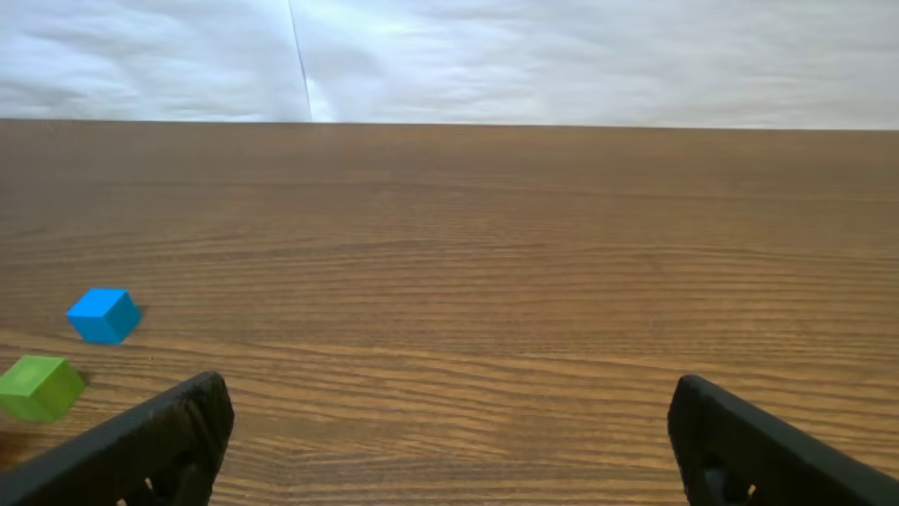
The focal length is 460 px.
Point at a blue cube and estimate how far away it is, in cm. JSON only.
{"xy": [103, 316], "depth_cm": 29.8}
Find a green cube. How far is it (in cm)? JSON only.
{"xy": [41, 387], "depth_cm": 25.1}
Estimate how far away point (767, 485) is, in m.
0.07
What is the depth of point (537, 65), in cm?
54.7
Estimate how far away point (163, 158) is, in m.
0.54
